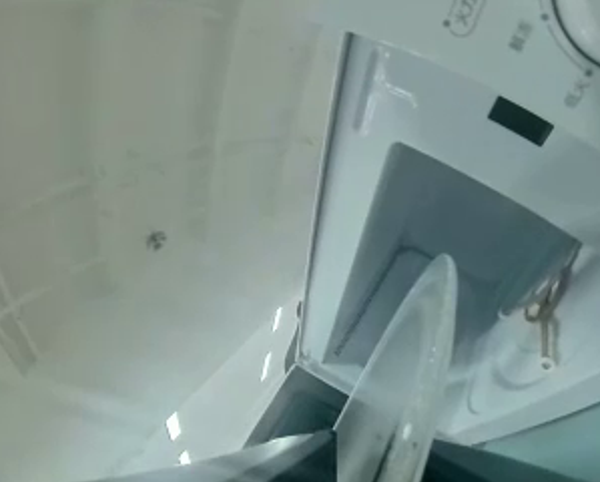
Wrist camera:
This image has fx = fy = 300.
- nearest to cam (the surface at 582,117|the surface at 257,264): the surface at 582,117
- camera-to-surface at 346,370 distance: 322 mm
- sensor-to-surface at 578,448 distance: 131 mm
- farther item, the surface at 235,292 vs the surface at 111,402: the surface at 235,292
